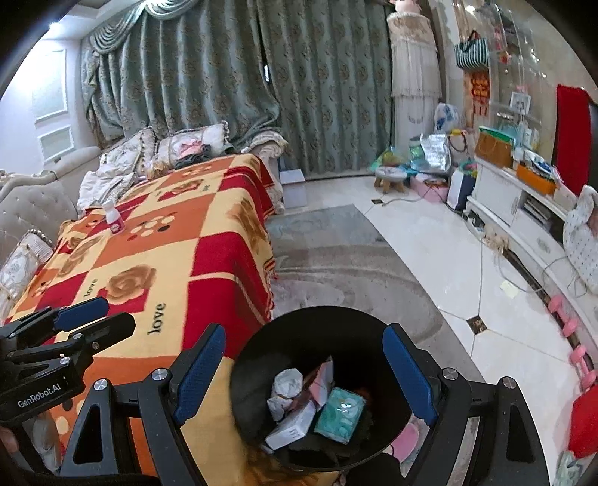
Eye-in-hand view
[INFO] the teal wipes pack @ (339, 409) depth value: 11.1 in.
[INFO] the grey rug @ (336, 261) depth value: 43.3 in.
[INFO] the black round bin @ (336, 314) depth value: 11.6 in.
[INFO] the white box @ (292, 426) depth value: 8.2 in.
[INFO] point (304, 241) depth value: 49.4 in.
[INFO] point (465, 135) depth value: 48.8 in.
